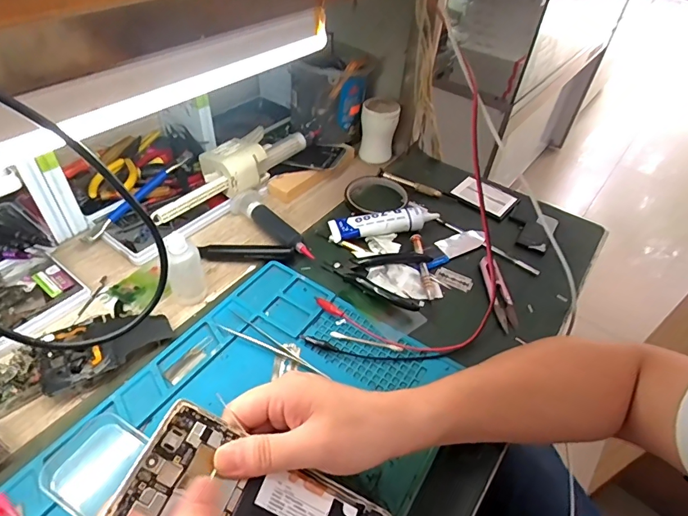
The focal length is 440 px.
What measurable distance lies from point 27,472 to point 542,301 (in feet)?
1.647

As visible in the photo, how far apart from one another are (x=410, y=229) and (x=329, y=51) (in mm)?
315

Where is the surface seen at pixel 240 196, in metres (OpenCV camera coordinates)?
(-0.130, -0.078, 0.550)

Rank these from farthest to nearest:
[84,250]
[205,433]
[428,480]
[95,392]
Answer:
[84,250], [95,392], [428,480], [205,433]

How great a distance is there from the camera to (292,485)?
27.3 centimetres

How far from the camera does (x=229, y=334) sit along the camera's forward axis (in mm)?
417

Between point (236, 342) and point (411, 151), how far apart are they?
418mm

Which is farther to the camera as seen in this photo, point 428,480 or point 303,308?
point 303,308

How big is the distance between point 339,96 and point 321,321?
33.8 centimetres

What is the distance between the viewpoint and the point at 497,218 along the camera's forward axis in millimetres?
575

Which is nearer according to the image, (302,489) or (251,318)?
(302,489)

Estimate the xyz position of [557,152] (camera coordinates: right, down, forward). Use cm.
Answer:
(119.5, -59.0, 243.9)

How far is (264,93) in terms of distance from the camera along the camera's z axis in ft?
2.480

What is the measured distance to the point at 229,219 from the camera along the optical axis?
21.68 inches

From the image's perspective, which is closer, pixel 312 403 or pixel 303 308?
pixel 312 403

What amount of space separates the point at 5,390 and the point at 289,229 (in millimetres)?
299

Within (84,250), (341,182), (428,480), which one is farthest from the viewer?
(341,182)

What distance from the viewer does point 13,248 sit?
46.4cm

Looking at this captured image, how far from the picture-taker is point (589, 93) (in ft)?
6.227

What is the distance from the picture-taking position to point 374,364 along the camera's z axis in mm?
408

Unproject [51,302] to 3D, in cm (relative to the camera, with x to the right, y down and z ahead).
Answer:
(-29.3, 4.5, 43.7)

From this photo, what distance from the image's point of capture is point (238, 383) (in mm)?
391

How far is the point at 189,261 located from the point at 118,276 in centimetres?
10.7
